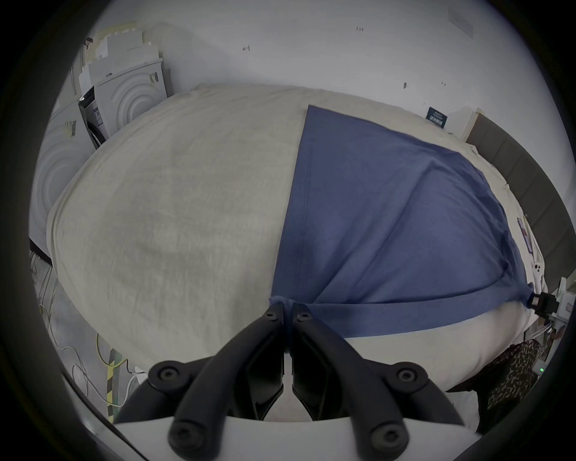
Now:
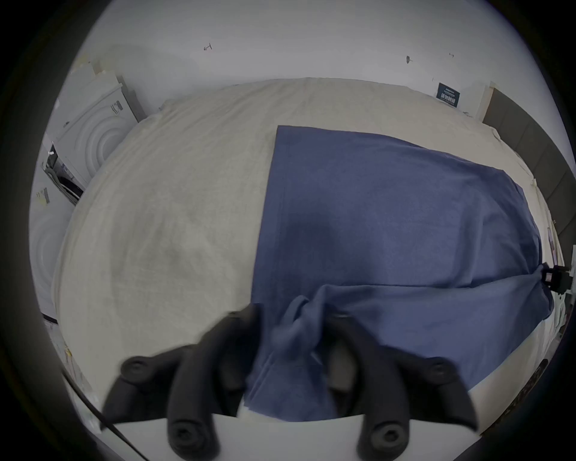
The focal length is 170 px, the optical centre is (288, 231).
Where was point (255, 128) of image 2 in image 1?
[291, 106]
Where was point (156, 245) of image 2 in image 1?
[227, 138]
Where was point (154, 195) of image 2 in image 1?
[218, 122]
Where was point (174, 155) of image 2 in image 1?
[230, 109]
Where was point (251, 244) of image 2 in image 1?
[298, 139]
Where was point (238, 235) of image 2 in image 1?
[289, 136]
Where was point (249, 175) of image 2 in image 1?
[292, 120]
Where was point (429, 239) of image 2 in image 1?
[393, 158]
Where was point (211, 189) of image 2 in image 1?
[268, 122]
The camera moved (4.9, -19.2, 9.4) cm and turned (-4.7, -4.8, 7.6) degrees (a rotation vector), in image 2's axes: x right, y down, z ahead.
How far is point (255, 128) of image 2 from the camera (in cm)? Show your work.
In image 1: (291, 106)
Lens distortion: too large to triangulate
Depth by eye ≈ 26.2 cm
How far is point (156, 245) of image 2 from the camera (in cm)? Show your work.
In image 1: (227, 138)
Lens distortion: too large to triangulate
Depth by eye ≈ 16.6 cm
